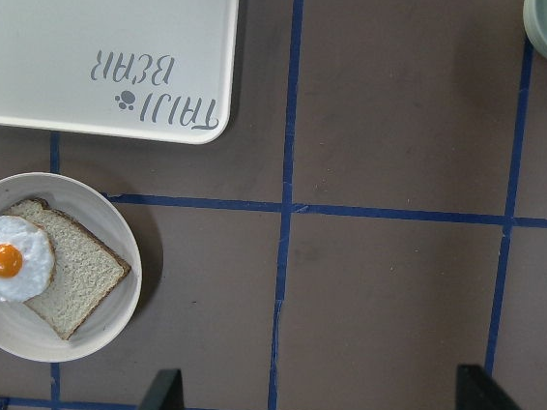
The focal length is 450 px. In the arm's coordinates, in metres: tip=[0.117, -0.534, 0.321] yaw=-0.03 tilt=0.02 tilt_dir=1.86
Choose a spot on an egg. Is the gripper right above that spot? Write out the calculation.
Egg: at (14, 260)
Where the gripper would land: (297, 246)
Offset right in the image ~ -0.288 m
Offset up in the image ~ -0.005 m
Image right, in the arm's axes = (cos(yaw), sin(yaw)) = (cos(-0.03), sin(-0.03)) = (1.000, -0.030)
Image up, in the arm's axes = (-sin(yaw), cos(yaw)) = (0.030, 1.000)
Move = offset right * image right + offset up * image up = -0.288 * (1.000, -0.030) + (-0.005) * (0.030, 1.000) = (-0.288, 0.004) m
Goal = tip + move = (0.117, -0.534) + (-0.288, 0.004) = (-0.171, -0.530) m
Length of the move = sqrt((-0.288)**2 + 0.004**2) = 0.288 m
Lined up (within 0.02 m)? 0.288 >= 0.02, so no
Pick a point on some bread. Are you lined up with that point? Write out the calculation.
Bread: at (89, 270)
Where the gripper would land: (297, 246)
Offset right in the image ~ -0.218 m
Offset up in the image ~ -0.019 m
Image right, in the arm's axes = (cos(yaw), sin(yaw)) = (cos(-0.03), sin(-0.03)) = (1.000, -0.030)
Image up, in the arm's axes = (-sin(yaw), cos(yaw)) = (0.030, 1.000)
Move = offset right * image right + offset up * image up = -0.218 * (1.000, -0.030) + (-0.019) * (0.030, 1.000) = (-0.219, -0.012) m
Goal = tip + move = (0.117, -0.534) + (-0.219, -0.012) = (-0.102, -0.546) m
Length of the move = sqrt((-0.219)**2 + (-0.012)**2) = 0.219 m
Lined up (within 0.02 m)? 0.219 >= 0.02, so no
